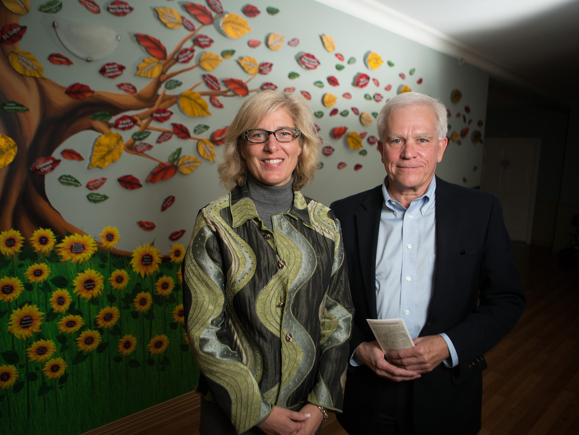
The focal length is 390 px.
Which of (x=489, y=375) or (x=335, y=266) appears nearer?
(x=335, y=266)

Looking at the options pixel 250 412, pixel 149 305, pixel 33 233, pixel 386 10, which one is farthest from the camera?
pixel 386 10

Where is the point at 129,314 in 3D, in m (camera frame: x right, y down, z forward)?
(-0.90, 0.55, 2.16)

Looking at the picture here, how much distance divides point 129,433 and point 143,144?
1.67 meters

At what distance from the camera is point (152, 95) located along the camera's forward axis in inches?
83.7

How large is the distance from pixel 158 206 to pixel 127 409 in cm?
119

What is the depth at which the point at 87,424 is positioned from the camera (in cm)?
208

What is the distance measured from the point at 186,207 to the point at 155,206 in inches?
7.8

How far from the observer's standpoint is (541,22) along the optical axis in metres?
3.63

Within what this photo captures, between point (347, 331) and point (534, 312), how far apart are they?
4.18m

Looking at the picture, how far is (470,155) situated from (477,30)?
5.07 ft

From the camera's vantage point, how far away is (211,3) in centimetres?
227

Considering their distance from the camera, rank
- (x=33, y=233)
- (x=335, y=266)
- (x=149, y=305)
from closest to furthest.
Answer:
(x=335, y=266) → (x=33, y=233) → (x=149, y=305)

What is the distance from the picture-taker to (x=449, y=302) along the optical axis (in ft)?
4.24

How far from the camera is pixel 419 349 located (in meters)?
1.19

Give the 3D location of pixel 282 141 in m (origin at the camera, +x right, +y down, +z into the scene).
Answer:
(-0.02, -0.22, 1.12)

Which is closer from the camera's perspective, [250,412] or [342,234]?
[250,412]

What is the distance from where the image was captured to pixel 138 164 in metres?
2.12

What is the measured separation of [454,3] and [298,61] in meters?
1.50

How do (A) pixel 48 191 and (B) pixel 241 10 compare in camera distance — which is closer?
(A) pixel 48 191

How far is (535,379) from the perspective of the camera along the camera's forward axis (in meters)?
3.00

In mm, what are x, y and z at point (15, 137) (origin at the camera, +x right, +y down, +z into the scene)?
(-1256, -365, 1729)

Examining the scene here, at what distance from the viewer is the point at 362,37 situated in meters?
3.26
